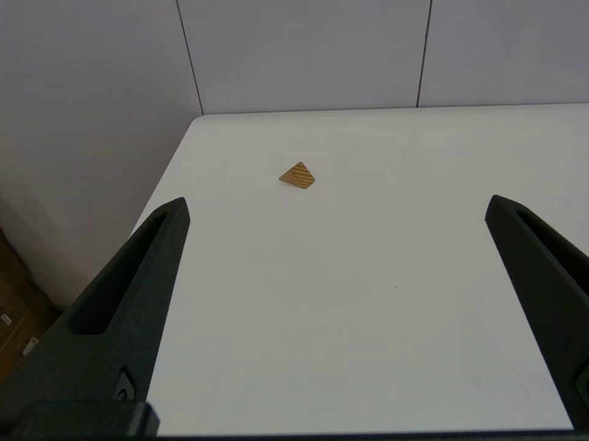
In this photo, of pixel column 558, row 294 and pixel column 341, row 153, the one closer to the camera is pixel column 558, row 294.
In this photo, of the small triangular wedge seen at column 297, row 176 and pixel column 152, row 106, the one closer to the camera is the small triangular wedge seen at column 297, row 176.
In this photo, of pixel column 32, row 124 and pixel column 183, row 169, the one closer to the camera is pixel column 183, row 169.
